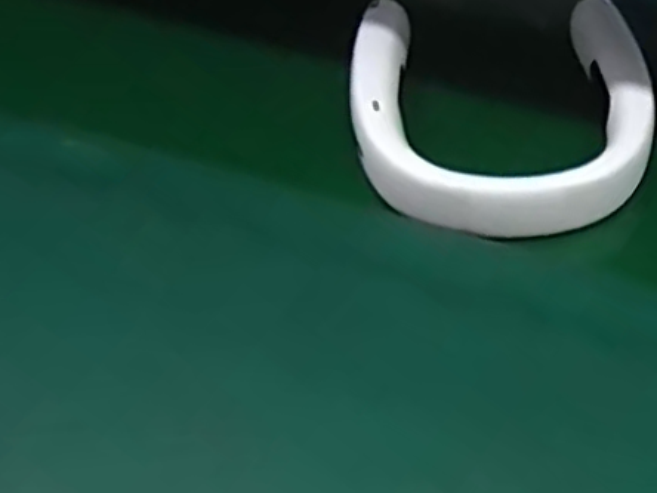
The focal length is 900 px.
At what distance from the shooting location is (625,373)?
54.7cm

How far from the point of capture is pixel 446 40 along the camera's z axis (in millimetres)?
2031

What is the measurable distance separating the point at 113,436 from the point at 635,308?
336 millimetres

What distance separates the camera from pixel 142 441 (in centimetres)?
61.7

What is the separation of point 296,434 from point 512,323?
16.3cm

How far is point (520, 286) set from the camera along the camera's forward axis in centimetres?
58.1

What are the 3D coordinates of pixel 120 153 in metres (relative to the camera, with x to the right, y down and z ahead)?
(-0.127, -0.063, 0.630)

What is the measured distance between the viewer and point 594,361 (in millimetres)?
557

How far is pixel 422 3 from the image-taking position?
1.958 metres

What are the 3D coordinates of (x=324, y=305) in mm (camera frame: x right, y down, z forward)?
(4, 40, 640)

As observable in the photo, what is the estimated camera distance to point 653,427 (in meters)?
0.541

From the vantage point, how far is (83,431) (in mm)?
607

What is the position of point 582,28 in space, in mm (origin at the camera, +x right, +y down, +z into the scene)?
(179, -153, 598)

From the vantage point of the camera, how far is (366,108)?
1.765 ft
